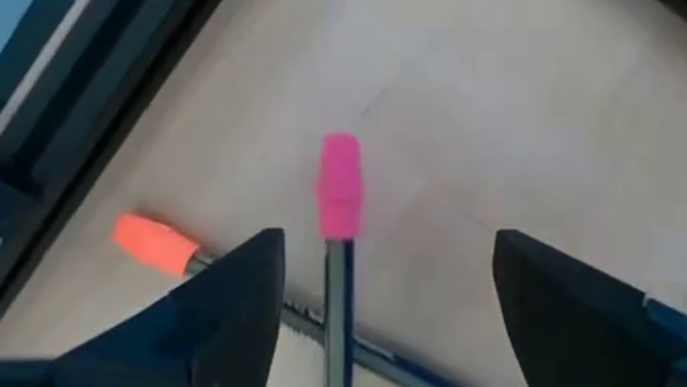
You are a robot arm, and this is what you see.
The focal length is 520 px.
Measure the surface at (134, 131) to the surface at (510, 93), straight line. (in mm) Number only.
108
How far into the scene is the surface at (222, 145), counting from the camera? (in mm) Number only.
149
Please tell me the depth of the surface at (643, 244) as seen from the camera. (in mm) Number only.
135
